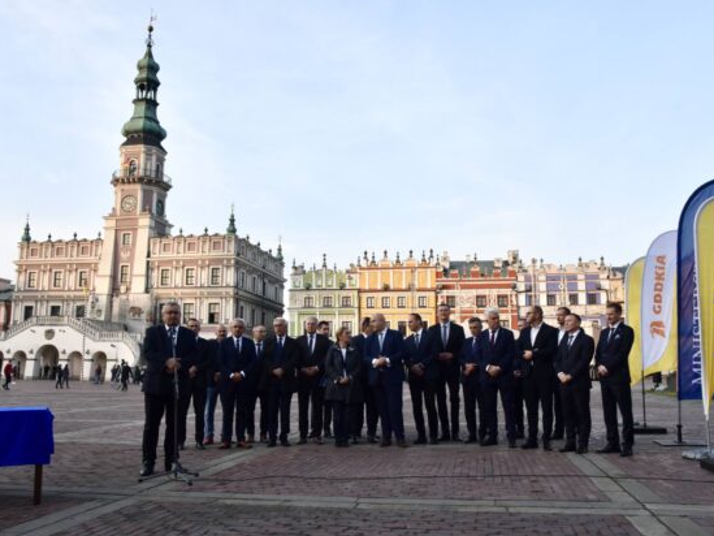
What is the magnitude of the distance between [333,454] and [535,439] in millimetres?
3154

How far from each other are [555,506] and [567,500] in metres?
0.34

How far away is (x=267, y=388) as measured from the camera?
35.8ft

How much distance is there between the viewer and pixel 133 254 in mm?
65431

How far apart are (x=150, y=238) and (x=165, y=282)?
483 centimetres

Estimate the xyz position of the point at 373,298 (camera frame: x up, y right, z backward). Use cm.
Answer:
(-334, 183, -7074)

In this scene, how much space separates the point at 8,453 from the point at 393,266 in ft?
214

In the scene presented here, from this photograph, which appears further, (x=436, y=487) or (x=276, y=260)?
(x=276, y=260)

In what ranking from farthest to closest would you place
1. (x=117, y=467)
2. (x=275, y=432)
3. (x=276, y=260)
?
1. (x=276, y=260)
2. (x=275, y=432)
3. (x=117, y=467)

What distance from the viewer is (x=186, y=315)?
63307mm

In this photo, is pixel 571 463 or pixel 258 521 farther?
pixel 571 463

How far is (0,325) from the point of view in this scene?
2986 inches

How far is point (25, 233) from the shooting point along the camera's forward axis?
71.5m

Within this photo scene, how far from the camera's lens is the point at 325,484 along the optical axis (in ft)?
23.3

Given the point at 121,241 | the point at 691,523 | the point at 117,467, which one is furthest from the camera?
the point at 121,241

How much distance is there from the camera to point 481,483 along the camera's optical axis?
7099mm

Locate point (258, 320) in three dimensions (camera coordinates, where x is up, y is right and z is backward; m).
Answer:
(-5.69, -10.68, -69.76)

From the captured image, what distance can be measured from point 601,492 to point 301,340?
19.9 ft

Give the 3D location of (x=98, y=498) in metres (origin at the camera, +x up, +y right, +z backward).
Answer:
(-2.30, -2.58, -6.40)

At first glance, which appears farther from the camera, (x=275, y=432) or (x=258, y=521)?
(x=275, y=432)

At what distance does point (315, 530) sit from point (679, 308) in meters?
7.44

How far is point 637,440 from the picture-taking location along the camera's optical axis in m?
11.4

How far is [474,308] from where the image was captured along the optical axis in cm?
6911
